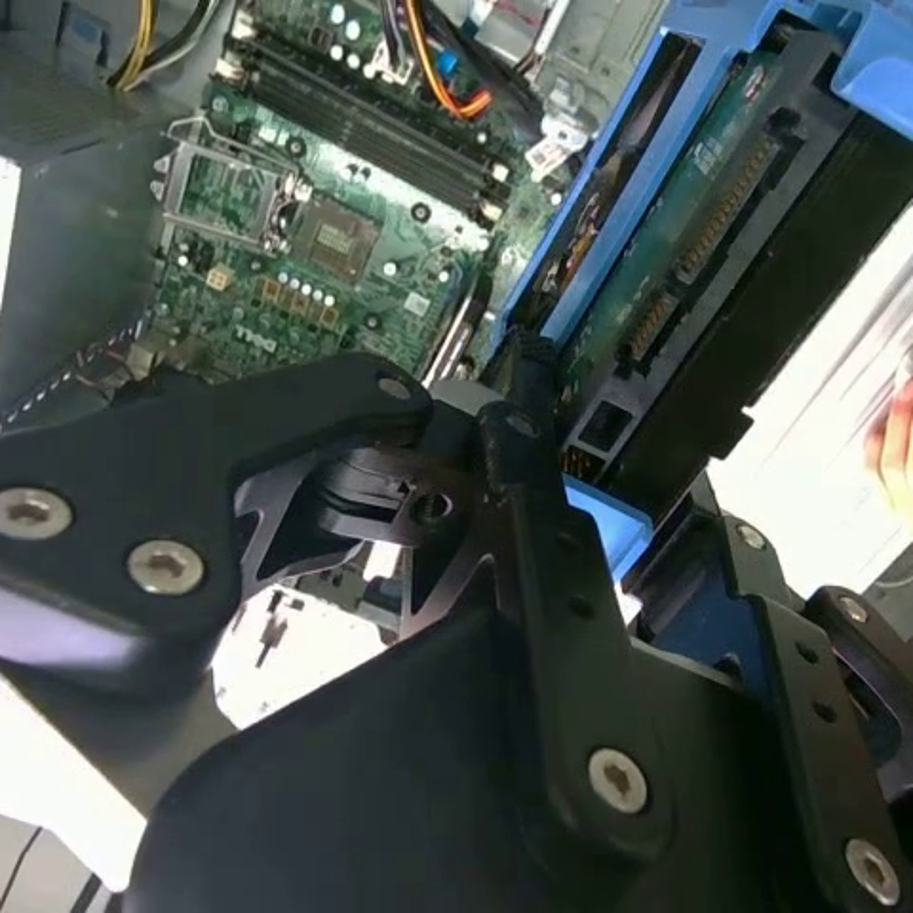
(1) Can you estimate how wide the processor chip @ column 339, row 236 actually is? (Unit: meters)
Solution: about 0.041 m
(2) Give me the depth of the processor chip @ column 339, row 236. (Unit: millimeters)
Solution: about 431 mm
